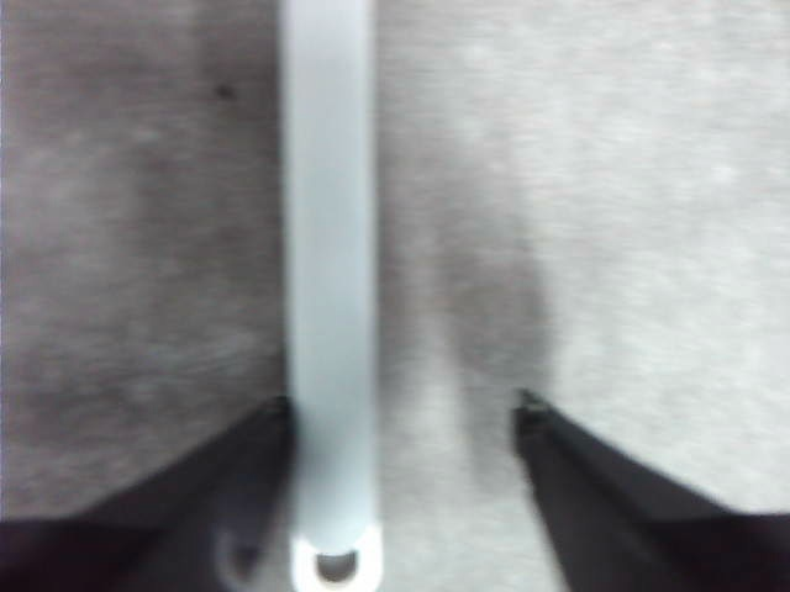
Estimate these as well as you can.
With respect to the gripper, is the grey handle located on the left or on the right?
My answer: left.

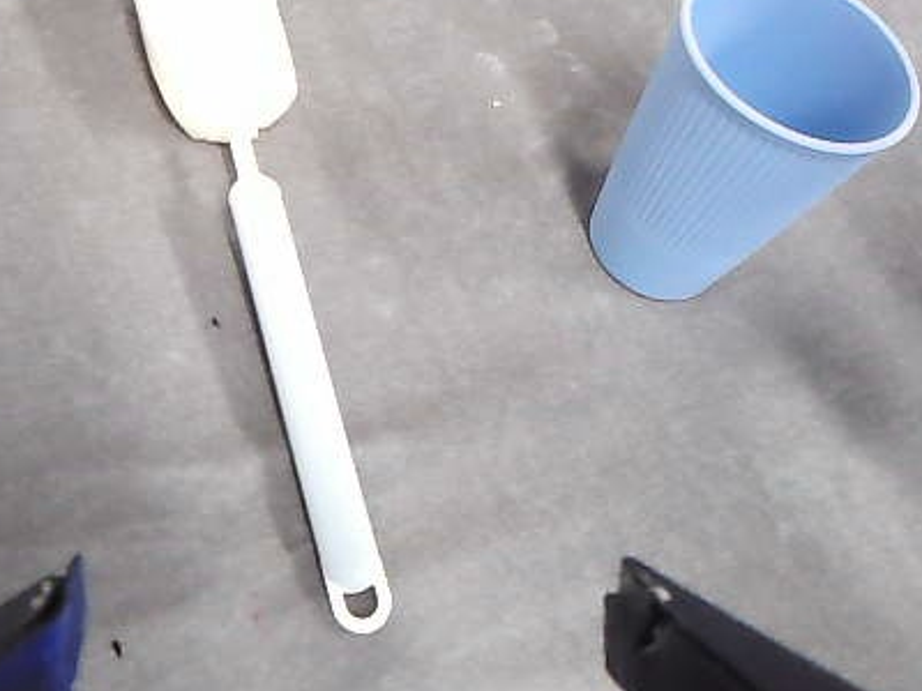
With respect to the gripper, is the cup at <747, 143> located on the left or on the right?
My answer: right.

